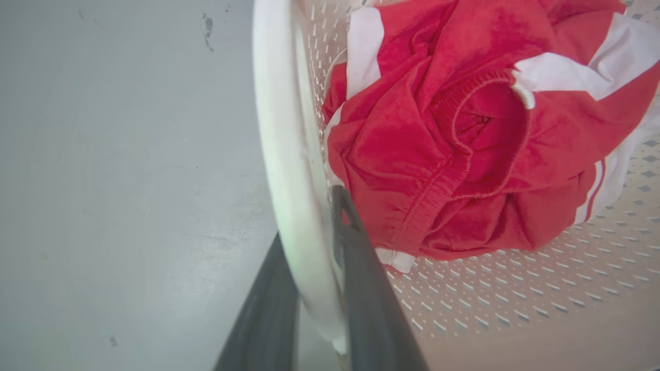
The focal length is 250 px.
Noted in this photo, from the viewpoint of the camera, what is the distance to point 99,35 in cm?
24.0

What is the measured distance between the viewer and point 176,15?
23.7 cm

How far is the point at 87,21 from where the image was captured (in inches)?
9.55
